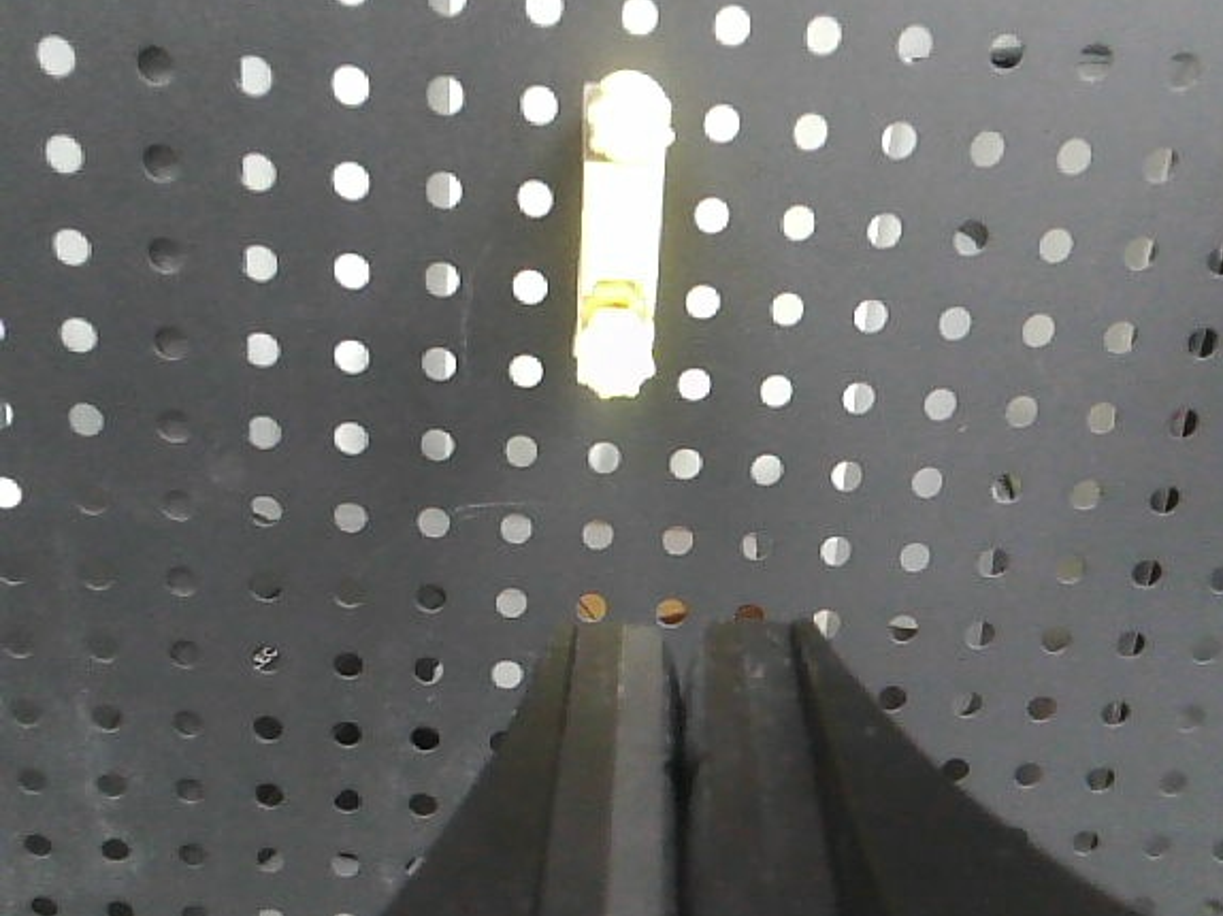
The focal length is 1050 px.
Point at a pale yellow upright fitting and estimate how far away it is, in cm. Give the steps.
Location: (621, 229)
Endpoints: (618, 397), (630, 72)
Span in pixels = √((630 − 618)² + (397 − 72)²) = 325 px
Real span ≈ 5.5 cm
Depth = focal length × real span / span in pixels = 1050 × 5.5 / 325 = 17.8 cm
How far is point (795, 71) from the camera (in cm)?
18.6
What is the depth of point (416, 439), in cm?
20.3
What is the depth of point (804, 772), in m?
0.087
